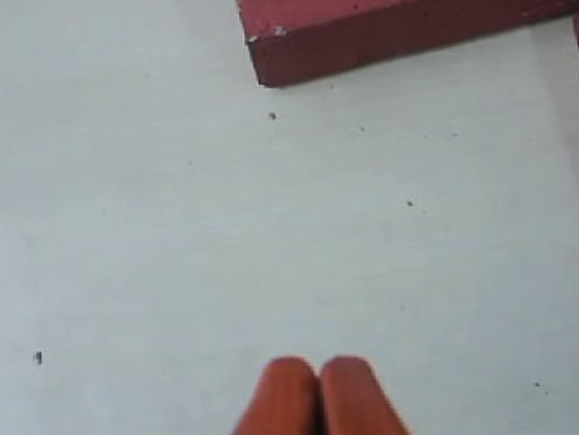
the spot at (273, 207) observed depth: 32.3 cm
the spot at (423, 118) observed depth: 32.8 cm
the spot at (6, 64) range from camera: 33.2 cm
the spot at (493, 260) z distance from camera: 32.0 cm
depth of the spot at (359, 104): 32.9 cm
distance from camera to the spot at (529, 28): 33.4 cm
